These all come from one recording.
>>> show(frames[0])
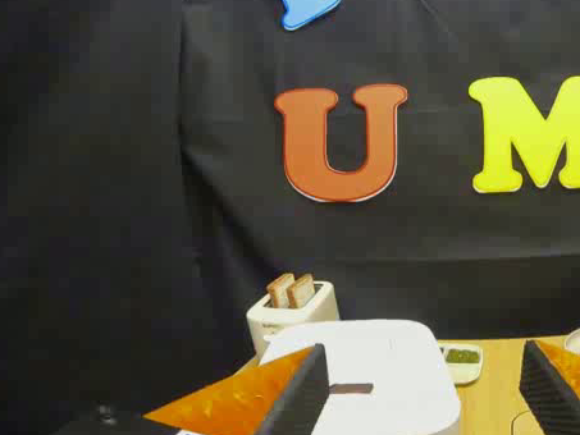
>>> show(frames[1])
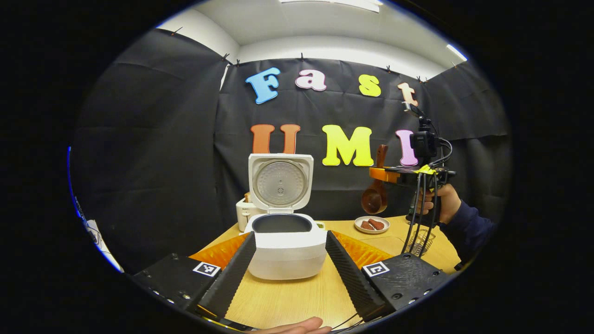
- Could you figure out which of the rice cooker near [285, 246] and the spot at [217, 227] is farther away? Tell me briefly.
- the spot at [217, 227]
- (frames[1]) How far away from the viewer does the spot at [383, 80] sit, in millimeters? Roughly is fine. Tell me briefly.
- About 803 millimeters.
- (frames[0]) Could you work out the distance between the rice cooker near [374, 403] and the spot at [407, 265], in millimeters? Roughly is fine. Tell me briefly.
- Best guess: 536 millimeters.
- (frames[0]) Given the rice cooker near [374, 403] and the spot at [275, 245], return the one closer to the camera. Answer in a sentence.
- The rice cooker near [374, 403] is closest.
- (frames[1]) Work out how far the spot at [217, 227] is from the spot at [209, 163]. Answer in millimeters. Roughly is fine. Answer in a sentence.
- That's roughly 474 millimeters.
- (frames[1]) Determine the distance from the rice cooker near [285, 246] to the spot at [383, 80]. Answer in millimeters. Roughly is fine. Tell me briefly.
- Approximately 1320 millimeters.
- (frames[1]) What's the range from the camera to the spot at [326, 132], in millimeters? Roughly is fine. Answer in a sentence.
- I'd say 881 millimeters.
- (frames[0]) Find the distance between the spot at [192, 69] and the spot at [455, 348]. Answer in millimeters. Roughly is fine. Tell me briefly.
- ~936 millimeters
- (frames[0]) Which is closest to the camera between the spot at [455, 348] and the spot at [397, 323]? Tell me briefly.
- The spot at [397, 323], by the look of it.
